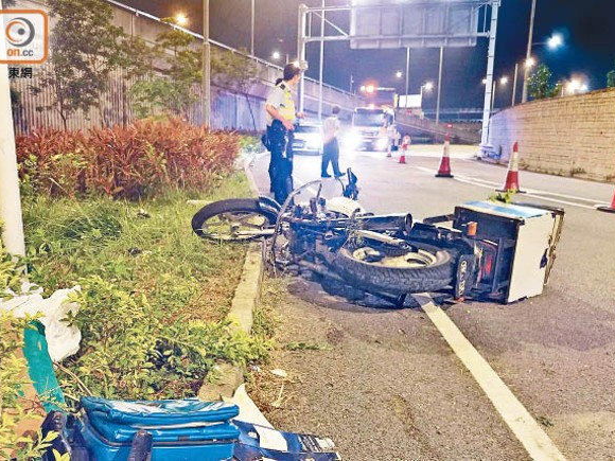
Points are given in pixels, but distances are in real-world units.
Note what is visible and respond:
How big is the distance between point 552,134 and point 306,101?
32329 millimetres

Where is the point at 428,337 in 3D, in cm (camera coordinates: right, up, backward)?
(80, -71, -398)

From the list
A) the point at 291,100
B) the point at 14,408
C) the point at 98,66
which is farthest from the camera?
the point at 98,66

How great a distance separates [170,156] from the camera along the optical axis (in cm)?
879

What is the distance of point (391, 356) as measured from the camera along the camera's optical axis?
12.0ft

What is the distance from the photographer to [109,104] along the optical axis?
63.4 feet

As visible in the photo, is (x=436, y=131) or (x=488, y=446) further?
(x=436, y=131)

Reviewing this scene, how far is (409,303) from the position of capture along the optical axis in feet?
15.4

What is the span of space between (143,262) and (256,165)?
48.6 ft

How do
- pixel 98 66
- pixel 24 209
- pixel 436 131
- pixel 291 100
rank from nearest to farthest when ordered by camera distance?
pixel 24 209 → pixel 291 100 → pixel 98 66 → pixel 436 131

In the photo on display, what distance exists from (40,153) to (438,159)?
22.5 meters

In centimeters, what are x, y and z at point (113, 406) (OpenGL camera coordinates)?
(-62, -57, -194)

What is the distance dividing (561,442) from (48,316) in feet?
7.74

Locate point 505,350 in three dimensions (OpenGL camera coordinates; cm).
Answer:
(125, -76, -382)

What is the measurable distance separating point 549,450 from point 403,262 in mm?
2392

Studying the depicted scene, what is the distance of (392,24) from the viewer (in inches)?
1073

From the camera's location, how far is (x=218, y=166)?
10616mm

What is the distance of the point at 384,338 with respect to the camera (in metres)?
3.94

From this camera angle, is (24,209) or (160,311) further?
(24,209)

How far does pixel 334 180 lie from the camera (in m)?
6.51

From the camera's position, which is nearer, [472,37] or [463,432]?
[463,432]

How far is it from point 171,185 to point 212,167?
1.34m

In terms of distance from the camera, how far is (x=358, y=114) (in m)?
35.0
